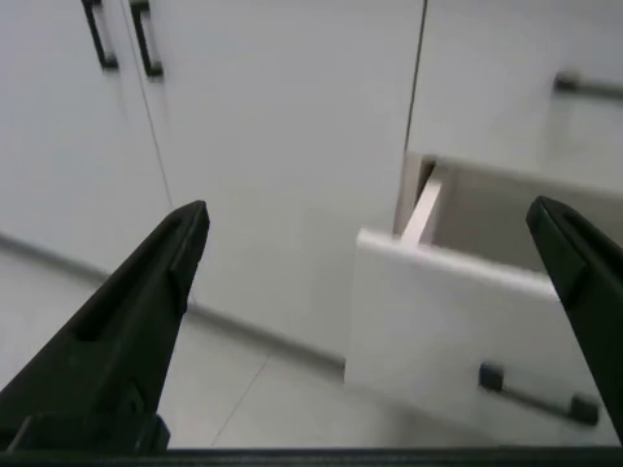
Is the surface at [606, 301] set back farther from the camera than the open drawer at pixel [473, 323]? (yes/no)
No.

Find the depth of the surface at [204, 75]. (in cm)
Approximately 55 centimetres.

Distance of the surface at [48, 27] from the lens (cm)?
Around 61 centimetres.

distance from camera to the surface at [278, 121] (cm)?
It's roughly 54 centimetres from the lens.

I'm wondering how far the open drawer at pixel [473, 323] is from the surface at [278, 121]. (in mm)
That's roughly 339 millimetres.

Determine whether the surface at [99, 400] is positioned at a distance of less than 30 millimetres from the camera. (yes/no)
No.

